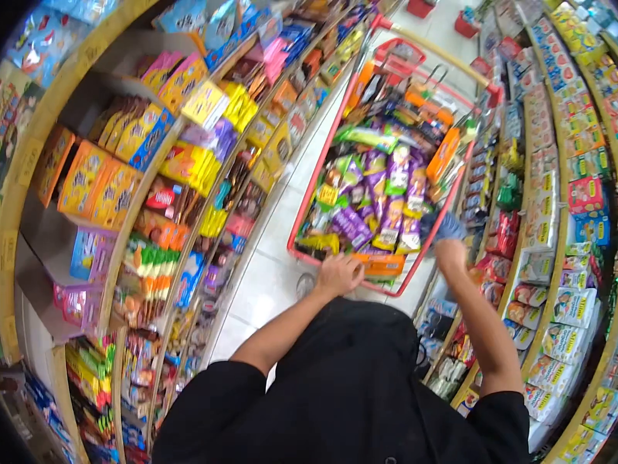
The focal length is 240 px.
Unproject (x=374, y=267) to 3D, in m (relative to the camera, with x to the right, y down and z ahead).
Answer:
(0.165, 0.091, 0.587)

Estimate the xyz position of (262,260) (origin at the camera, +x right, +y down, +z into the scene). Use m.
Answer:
(-0.253, 0.154, 1.261)

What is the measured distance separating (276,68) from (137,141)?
1.343ft

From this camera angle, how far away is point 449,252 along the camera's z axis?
43.0 centimetres

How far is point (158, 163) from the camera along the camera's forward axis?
0.353 metres

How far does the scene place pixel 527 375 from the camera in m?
0.402

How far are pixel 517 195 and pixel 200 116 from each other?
1342 mm

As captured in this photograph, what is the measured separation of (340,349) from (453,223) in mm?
432

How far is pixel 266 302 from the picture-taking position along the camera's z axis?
4.111ft

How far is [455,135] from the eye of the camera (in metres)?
0.478

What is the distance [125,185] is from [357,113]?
1.917 feet

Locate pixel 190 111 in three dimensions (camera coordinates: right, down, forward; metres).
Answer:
(-0.219, -0.217, 0.355)

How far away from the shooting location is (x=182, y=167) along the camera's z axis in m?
0.462

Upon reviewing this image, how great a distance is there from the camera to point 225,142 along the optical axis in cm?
51.2

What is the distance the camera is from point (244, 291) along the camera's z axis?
1.234 meters

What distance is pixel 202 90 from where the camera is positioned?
354 mm
